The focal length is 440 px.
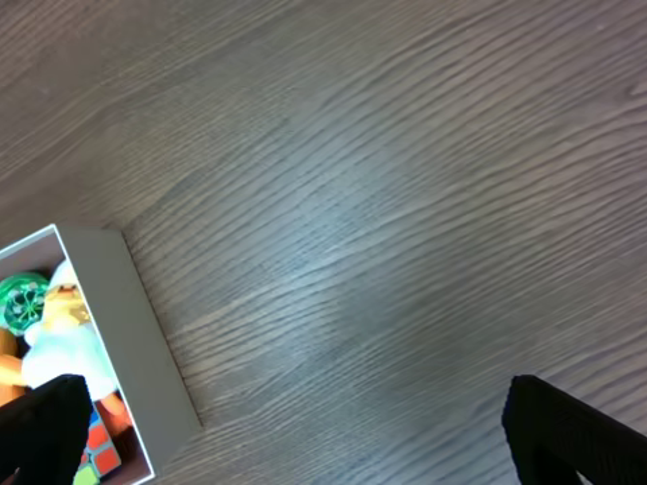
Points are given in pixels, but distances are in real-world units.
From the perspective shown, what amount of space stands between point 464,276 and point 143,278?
0.28 meters

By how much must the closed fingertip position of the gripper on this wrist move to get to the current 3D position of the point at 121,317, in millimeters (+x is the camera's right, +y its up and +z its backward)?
(-150, -24, -235)

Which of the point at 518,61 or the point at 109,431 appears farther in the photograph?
the point at 518,61

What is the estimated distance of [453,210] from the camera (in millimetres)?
368

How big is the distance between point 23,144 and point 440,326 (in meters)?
0.42

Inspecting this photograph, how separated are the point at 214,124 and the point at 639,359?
1.293ft

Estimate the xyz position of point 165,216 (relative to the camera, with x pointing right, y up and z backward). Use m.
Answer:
(-0.145, 0.024, -0.389)

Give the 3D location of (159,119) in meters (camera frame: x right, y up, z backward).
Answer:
(-0.153, 0.115, -0.395)

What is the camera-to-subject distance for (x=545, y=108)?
0.37 m

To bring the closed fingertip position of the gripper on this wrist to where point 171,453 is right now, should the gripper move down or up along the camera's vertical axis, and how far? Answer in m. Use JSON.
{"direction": "down", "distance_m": 0.121}

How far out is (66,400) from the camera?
0.08 m

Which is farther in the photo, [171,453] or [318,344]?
[318,344]

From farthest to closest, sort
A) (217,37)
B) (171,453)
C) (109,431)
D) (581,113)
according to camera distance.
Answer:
(217,37) → (581,113) → (109,431) → (171,453)

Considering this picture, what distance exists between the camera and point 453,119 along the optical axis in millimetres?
372

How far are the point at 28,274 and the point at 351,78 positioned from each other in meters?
0.33

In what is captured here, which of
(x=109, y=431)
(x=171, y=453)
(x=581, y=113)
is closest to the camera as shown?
(x=171, y=453)

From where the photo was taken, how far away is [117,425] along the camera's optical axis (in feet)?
1.13

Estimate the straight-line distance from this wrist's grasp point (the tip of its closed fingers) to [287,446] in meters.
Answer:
0.31

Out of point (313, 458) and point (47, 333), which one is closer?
point (47, 333)

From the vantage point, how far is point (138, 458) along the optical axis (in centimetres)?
34.0

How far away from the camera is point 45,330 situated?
32.6 cm

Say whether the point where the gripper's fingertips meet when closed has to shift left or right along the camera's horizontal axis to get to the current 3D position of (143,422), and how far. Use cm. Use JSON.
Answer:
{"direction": "left", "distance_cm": 11.8}

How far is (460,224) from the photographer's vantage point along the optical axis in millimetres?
367

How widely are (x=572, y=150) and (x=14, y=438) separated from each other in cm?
40.1

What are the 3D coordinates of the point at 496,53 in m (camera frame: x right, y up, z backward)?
(0.143, 0.157, -0.372)

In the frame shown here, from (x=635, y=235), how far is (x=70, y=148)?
0.49m

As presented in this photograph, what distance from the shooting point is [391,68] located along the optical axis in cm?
37.9
